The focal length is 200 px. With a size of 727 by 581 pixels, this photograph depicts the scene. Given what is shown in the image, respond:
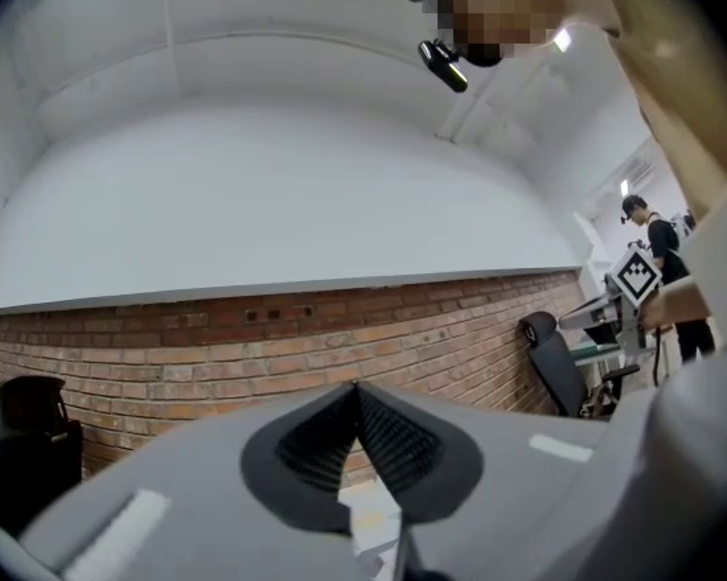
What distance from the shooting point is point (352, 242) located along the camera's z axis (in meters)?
0.68

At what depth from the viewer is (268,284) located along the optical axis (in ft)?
1.76

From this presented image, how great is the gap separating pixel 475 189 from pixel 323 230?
118.5 cm

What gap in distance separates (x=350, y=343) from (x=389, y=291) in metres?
0.28

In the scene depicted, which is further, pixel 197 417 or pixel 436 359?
pixel 436 359

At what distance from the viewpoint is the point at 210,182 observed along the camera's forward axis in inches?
23.23

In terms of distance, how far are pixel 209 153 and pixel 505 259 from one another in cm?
159.2

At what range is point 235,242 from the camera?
21.33 inches

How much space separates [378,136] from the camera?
43.32 inches

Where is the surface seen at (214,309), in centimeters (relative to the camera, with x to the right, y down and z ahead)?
(-50.6, 6.9, 57.0)

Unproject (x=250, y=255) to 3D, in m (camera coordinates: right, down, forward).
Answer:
(-0.343, -0.107, 0.542)

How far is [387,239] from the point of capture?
2.423ft

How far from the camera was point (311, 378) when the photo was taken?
0.59 meters

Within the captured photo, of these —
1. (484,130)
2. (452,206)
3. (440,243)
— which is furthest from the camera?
(484,130)

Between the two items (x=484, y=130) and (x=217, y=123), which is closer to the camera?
(x=217, y=123)

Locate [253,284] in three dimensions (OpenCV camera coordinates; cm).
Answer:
(-31.5, -1.6, 51.6)

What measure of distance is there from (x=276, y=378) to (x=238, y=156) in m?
0.94

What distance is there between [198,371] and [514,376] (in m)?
1.36

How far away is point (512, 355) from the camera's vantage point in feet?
2.98

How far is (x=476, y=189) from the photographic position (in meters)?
1.22

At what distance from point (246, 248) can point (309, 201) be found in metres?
0.31

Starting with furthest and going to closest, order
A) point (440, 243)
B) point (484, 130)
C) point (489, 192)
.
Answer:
point (484, 130) > point (489, 192) > point (440, 243)

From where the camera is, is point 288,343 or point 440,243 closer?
point 288,343
